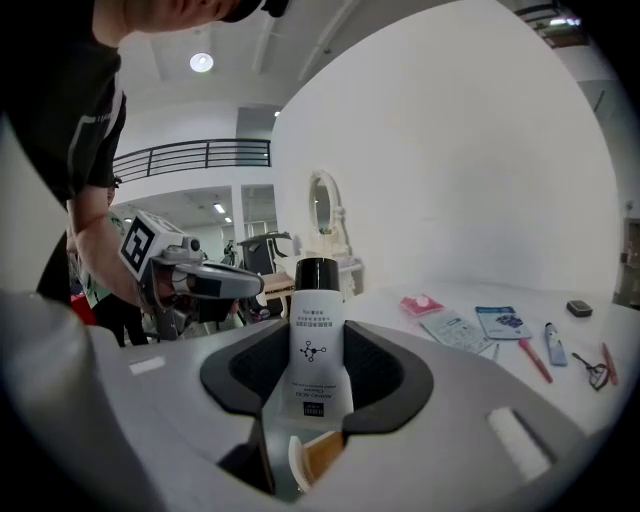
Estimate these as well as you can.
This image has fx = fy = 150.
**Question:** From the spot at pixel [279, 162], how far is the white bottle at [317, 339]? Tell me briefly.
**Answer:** I get 127.5in.

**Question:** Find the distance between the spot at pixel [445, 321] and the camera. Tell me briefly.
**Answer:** Maybe 11.1in.

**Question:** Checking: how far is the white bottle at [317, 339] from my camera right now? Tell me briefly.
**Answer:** The white bottle at [317, 339] sits about 3.4in away.

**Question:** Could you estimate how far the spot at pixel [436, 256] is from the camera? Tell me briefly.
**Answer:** Around 22.4in.

